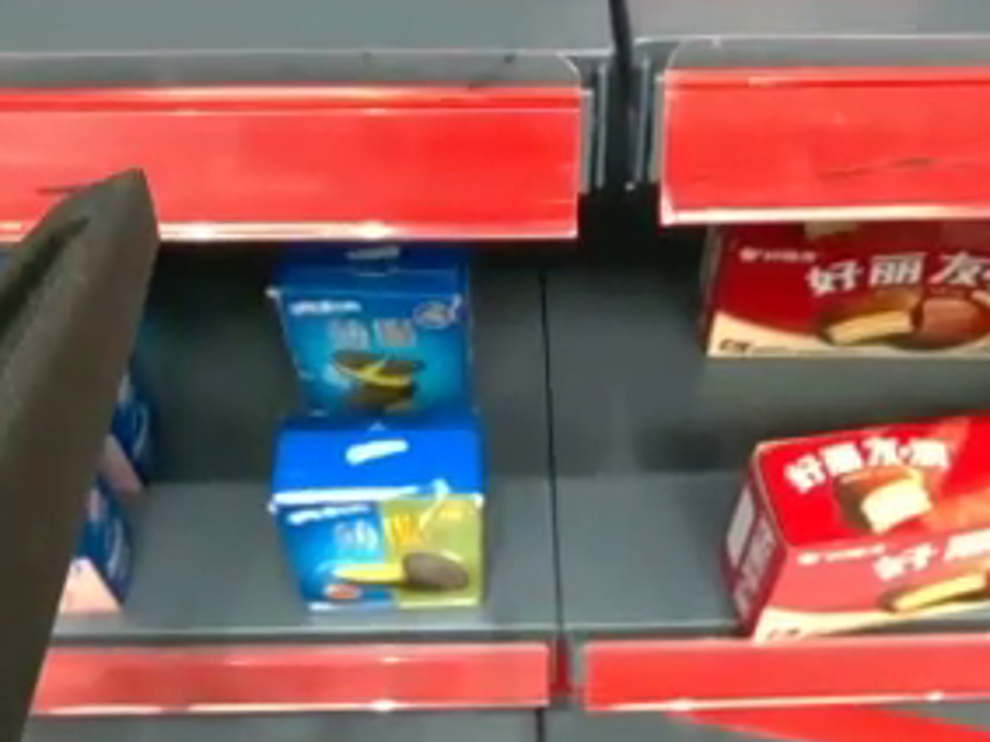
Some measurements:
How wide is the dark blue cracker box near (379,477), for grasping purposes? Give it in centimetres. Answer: approx. 10.2 centimetres
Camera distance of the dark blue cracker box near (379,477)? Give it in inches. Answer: approx. 21.8 inches
